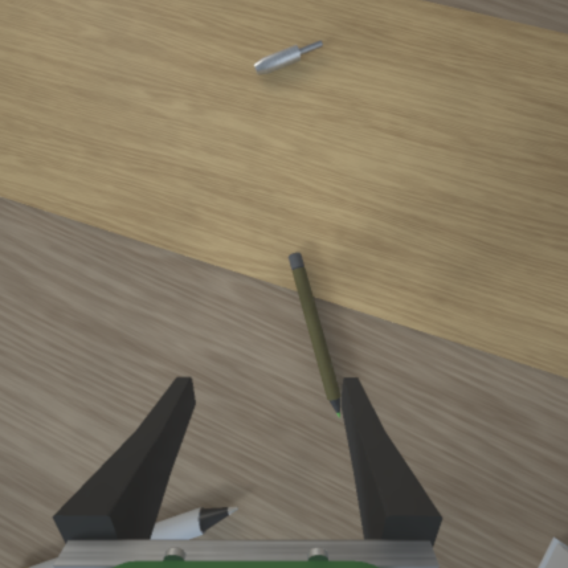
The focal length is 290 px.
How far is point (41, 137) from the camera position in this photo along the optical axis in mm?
208

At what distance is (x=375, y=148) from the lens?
0.621ft

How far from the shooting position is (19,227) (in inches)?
8.03

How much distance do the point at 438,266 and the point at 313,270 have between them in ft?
0.260

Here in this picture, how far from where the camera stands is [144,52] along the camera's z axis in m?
0.209

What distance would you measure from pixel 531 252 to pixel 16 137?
0.358 metres

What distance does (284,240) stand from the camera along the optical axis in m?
0.187

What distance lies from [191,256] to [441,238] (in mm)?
162

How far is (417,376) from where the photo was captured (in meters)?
0.175

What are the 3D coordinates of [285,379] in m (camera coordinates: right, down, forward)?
(0.001, 0.059, 0.180)

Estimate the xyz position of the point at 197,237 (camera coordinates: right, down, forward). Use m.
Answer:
(-0.056, -0.031, 0.192)

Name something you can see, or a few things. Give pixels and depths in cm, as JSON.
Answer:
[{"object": "plug", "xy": [284, 57], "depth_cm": 19.2}, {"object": "marker", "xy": [163, 528], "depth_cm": 16.7}, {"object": "pen", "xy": [315, 331], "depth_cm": 17.1}]

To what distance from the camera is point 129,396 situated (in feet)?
0.611

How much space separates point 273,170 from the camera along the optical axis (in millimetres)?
193

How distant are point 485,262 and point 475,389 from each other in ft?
0.257
